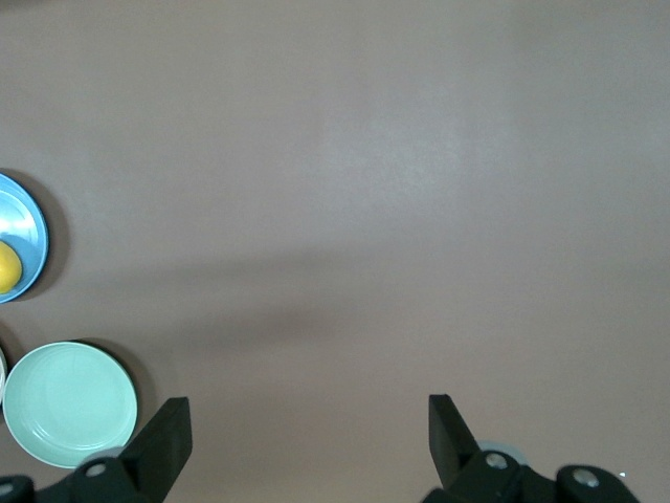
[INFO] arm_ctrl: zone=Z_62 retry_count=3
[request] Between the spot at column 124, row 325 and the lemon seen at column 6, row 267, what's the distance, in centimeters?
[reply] 17.3 cm
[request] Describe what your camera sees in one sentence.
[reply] Two black gripper fingers are above a plain greyish-beige surface, with a mint-green plate, a blue dish holding a yellow rounded object, and the edge of another pale item along the left side.
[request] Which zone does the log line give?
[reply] The log line gives the zone as Z_62.
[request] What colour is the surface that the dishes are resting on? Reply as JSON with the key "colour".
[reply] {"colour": "greyish beige"}
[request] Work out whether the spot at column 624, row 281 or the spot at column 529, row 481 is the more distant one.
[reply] the spot at column 624, row 281
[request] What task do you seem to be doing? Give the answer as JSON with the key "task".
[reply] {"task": "unclear; possibly moving items on or between dishes, but the gripper is not visibly holding anything"}
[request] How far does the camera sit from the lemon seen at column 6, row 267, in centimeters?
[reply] 56.5 cm
